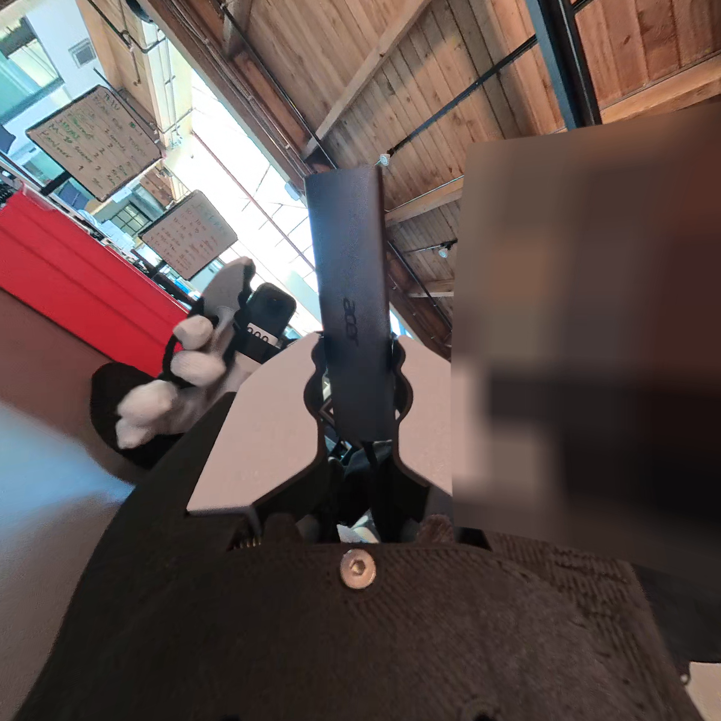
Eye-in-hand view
- Which is further off, the dark grey USB hub at (349, 281) or the spot at (330, 15)?
- the spot at (330, 15)
- Of the two, the red bin at (70, 281) and the spot at (365, 398), which is closest to the camera?
- the spot at (365, 398)
- For this image, determine the depth of the spot at (176, 676). (Unit: cm)
- 3.9cm
